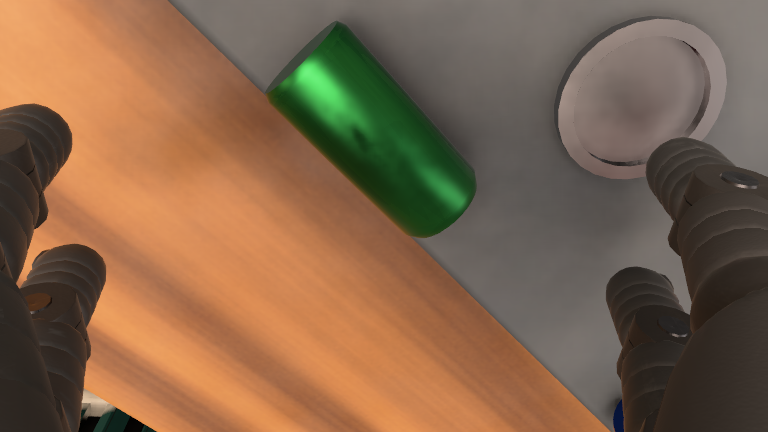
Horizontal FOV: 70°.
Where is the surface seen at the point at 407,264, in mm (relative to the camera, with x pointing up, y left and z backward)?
(-17, -8, -195)

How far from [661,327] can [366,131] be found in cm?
7.9

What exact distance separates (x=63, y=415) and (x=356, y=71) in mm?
87

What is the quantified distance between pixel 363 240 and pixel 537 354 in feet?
0.246

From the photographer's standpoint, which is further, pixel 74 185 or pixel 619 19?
pixel 74 185

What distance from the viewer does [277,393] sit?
0.226m

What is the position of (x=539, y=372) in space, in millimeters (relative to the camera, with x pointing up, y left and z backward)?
(-64, -63, -223)

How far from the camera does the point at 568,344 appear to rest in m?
0.194

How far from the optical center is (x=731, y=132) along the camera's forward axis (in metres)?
0.155

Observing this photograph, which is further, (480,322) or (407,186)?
(480,322)

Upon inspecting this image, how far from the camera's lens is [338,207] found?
18.2 centimetres

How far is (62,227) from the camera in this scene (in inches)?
7.25

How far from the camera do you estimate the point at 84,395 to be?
46.0 centimetres

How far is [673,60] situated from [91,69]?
0.161m

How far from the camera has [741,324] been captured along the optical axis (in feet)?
0.217

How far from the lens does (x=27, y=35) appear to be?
0.502ft

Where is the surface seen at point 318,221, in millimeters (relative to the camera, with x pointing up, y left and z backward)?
(-2, 22, -185)

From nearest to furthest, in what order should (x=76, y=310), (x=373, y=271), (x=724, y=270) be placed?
(x=724, y=270) → (x=76, y=310) → (x=373, y=271)

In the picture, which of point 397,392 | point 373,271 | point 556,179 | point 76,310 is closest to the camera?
point 76,310

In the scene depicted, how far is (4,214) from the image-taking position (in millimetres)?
84

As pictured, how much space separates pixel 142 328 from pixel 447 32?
0.155 m

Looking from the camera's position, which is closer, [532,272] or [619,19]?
[619,19]

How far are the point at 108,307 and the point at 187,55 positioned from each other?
0.102 meters
